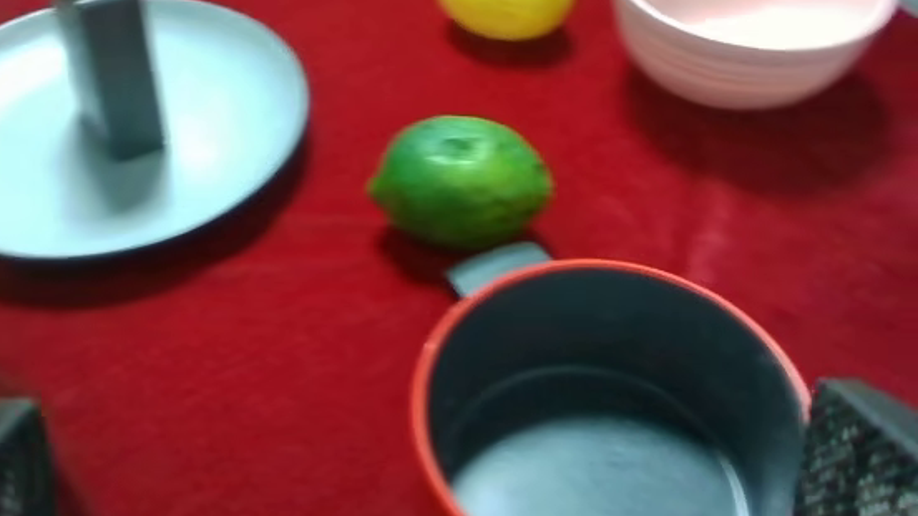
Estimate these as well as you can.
Operator: Would the red round pot seen at (x=611, y=443) be cut away before the middle if you cropped the photo bit by bit from its left side?
[A] no
[B] yes
Robot: [A] no
Operator: If the green lime were stacked directly on top of the bottle seen at (x=107, y=38), which way would the green lime have to shift sideways in the image: left or right?
[A] right
[B] left
Robot: [B] left
Operator: Which vertical edge of the frame is not the closest one to the plate seen at (x=213, y=161), left or right?
[A] left
[B] right
Robot: [B] right
Operator: Which way would a fan aimed from the green lime at the bottle seen at (x=107, y=38) push the air, left or right as seen by the camera?
[A] left
[B] right
Robot: [A] left
Operator: With y measured upward from the image's bottom edge, which of the green lime or the bottle seen at (x=107, y=38) comes first when sorting by y ascending?
[A] the bottle
[B] the green lime
Robot: [B] the green lime
Operator: Which way does the red round pot seen at (x=611, y=443) travel if it's shoved inward, toward the photo's middle, left or right?
[A] right
[B] left
Robot: [B] left
